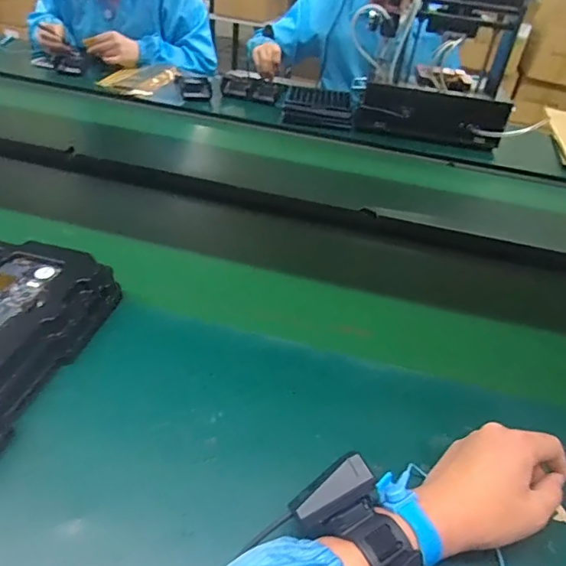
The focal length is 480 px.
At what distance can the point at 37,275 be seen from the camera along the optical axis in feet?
1.826

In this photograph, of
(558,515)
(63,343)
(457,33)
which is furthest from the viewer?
(457,33)

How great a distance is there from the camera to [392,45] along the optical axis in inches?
40.50

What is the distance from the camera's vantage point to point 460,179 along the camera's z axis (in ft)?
3.496

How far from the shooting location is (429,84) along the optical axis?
3.518ft

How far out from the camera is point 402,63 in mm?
1057

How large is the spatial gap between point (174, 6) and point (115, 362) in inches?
45.86

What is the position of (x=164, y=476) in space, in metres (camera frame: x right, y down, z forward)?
(-0.108, 0.176, 0.441)

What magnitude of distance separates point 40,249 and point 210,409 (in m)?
0.296

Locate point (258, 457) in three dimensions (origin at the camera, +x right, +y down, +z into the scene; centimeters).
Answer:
(-2.3, 16.7, 46.4)

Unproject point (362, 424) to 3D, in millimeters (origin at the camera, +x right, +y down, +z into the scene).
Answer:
(80, 142, 485)

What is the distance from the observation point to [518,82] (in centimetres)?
240.2

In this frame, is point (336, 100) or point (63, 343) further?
point (336, 100)

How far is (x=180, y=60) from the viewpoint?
1.358m

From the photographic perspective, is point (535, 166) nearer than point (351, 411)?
No

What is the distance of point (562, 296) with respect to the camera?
874mm

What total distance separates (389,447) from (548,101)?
2.529 m

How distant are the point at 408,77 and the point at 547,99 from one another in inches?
67.17

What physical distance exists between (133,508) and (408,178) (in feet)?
2.997

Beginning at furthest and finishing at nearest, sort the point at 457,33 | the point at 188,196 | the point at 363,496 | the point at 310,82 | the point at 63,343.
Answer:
1. the point at 310,82
2. the point at 457,33
3. the point at 188,196
4. the point at 63,343
5. the point at 363,496

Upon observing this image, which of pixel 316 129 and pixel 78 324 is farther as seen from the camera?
pixel 316 129

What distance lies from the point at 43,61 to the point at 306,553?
1359 millimetres

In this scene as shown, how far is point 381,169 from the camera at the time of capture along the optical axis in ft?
3.719
